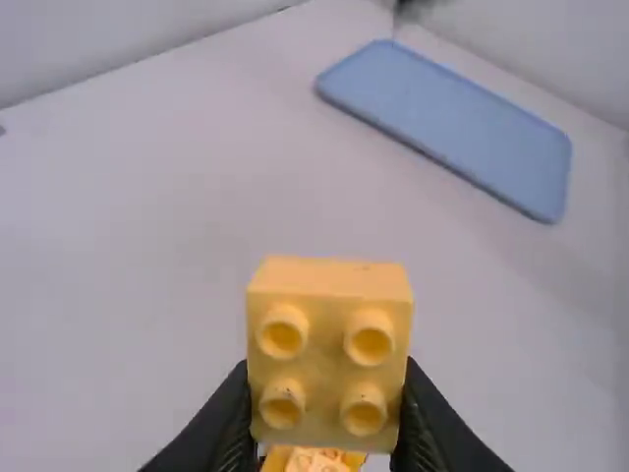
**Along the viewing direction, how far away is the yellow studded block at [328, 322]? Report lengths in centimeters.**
7

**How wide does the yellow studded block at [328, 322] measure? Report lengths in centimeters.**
3

